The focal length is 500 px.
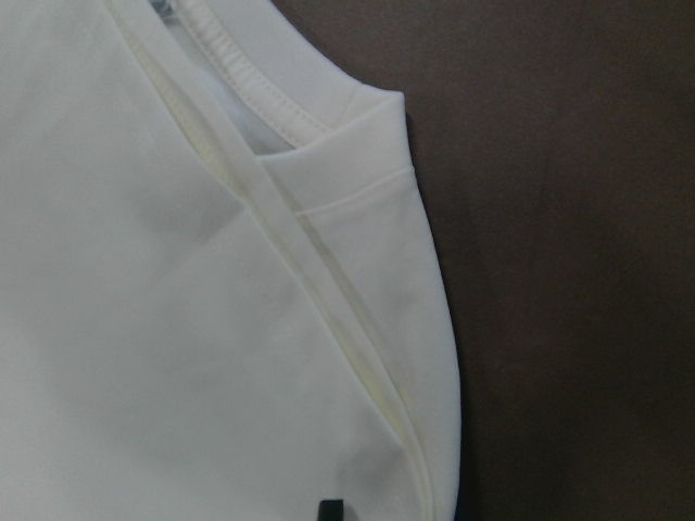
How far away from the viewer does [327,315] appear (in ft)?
0.52

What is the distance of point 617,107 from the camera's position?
0.14m

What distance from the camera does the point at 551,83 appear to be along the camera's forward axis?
14.2 cm

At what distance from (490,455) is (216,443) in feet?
0.29

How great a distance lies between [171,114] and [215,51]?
0.03 m

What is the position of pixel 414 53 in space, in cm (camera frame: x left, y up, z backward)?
(-2.0, 6.2, -15.2)

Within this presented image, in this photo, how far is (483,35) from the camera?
0.482ft

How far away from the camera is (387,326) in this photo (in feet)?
0.51

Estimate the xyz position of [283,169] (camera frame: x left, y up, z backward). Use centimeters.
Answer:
(2.1, 2.9, -16.3)

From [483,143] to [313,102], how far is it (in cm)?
5.5

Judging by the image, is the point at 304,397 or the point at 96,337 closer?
the point at 304,397

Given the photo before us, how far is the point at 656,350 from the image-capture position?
0.14m

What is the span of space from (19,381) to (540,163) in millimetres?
202

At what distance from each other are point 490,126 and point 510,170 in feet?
0.05

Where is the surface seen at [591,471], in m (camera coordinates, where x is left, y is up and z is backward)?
(-0.068, -0.060, -0.140)

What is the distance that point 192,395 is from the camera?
17.1 centimetres

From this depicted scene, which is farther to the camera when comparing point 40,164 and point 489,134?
point 40,164

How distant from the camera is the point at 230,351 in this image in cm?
16.7

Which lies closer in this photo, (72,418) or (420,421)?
(420,421)

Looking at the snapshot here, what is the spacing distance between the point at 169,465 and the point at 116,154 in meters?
0.11

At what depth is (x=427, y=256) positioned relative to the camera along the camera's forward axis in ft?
0.49
